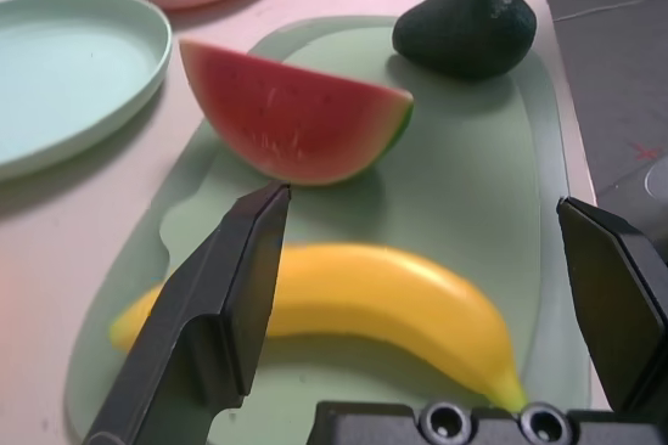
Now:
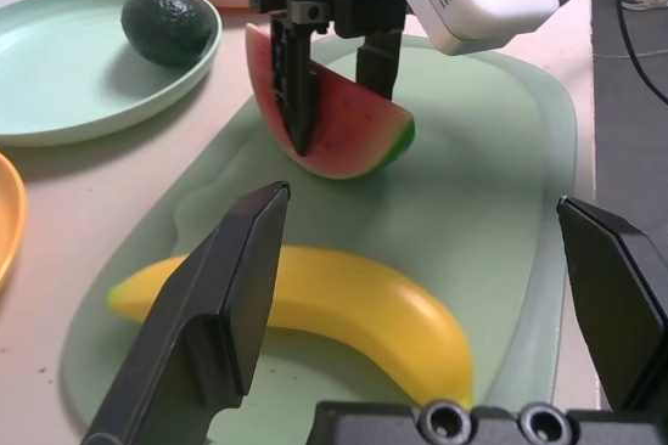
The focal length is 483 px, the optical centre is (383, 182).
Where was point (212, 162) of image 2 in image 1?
[189, 173]
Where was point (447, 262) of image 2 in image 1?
[455, 239]
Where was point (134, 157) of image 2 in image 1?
[101, 179]
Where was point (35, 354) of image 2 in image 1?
[33, 409]
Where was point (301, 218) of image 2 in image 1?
[297, 217]
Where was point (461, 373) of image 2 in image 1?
[503, 348]
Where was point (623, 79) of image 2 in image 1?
[560, 41]
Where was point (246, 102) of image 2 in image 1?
hidden
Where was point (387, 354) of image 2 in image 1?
[423, 342]
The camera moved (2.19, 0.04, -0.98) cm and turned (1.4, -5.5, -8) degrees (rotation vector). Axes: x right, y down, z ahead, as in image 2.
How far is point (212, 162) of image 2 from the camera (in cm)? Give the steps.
Same point in image 1: (189, 173)
Lens distortion: small
Corrected for the turn = (189, 173) rotated by (-1.4, 5.5, 8) degrees = (243, 162)
Shift in x = 243 - 212 = 31 px
Pixels from centre = 243 - 383 = -140 px
Depth = (focal length * move right - pixels from centre * move ahead) / shift = (483 * 2.19 - (-140) * (-0.98)) / 31 = (1057.77 - 137.2) / 31 = 920.57 / 31 = 29.7 cm
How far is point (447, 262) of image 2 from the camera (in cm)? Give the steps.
Same point in image 1: (455, 239)
Lens distortion: small
Corrected for the turn = (455, 239) rotated by (-1.4, 5.5, 8) degrees = (494, 265)
Shift in x = 494 - 447 = 47 px
Pixels from centre = 494 - 383 = 111 px
Depth = (focal length * move right - pixels from centre * move ahead) / shift = (483 * 2.19 - 111 * (-0.98)) / 47 = (1057.77 - (-108.78)) / 47 = 1166.55 / 47 = 24.8 cm
